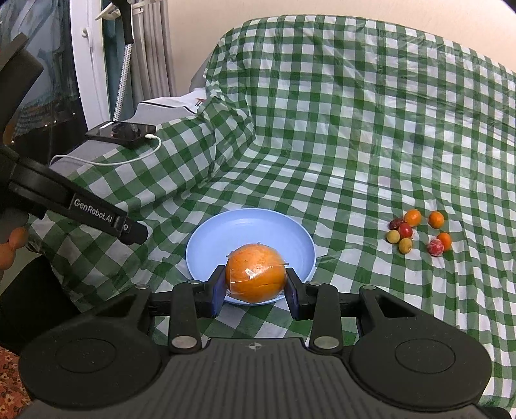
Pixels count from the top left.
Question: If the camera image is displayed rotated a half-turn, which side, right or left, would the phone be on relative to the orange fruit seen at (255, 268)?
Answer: right

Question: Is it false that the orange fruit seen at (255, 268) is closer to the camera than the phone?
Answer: no

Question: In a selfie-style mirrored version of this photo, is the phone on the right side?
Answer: yes

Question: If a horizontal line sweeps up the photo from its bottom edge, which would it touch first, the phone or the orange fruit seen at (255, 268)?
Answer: the orange fruit

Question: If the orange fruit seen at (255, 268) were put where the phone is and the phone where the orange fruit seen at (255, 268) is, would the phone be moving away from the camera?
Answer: no

